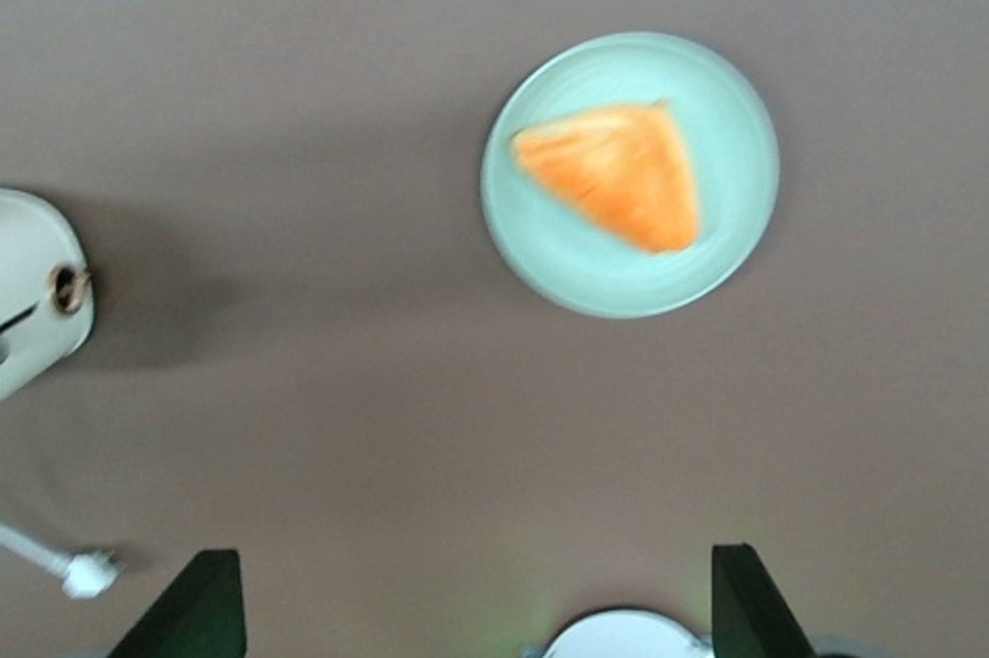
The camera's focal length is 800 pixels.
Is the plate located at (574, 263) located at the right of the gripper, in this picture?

Yes

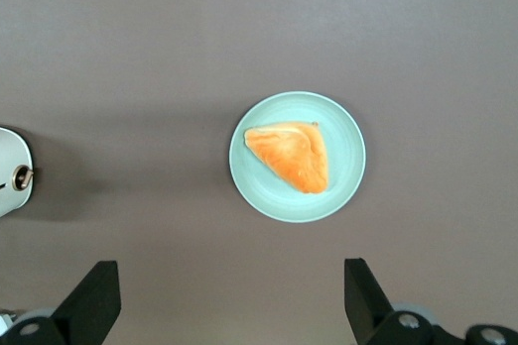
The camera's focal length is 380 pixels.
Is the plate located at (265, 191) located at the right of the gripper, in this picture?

Yes

